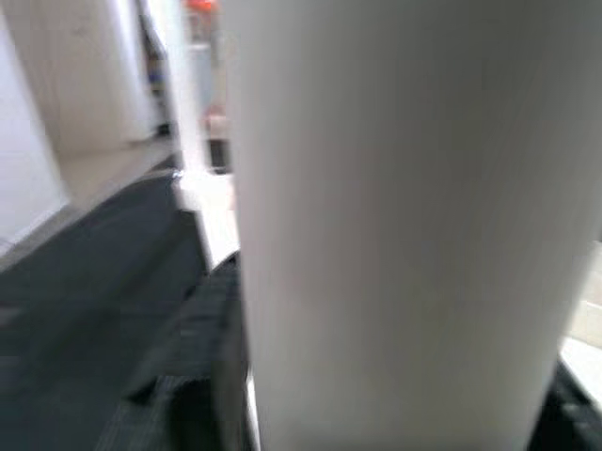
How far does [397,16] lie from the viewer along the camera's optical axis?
39 millimetres

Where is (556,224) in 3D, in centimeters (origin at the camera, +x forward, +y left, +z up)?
(4.8, -3.2, 0.0)

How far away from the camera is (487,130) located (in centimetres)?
4.3

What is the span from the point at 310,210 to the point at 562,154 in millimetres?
31

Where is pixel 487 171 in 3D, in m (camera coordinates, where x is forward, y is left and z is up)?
(0.045, -0.022, 0.006)

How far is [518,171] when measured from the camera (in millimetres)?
45

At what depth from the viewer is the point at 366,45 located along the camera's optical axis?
0.041 m

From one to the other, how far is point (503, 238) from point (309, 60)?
0.032 m

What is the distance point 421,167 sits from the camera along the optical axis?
0.045 meters

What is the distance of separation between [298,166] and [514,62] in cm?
2.7

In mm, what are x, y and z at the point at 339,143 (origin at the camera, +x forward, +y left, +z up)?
(46, -4, 10)

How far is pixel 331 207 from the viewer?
50mm

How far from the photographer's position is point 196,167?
0.501 metres

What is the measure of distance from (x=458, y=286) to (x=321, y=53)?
1.37 inches

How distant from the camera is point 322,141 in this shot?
4.7 cm

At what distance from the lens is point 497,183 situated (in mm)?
46

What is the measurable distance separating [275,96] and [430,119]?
1.9 centimetres
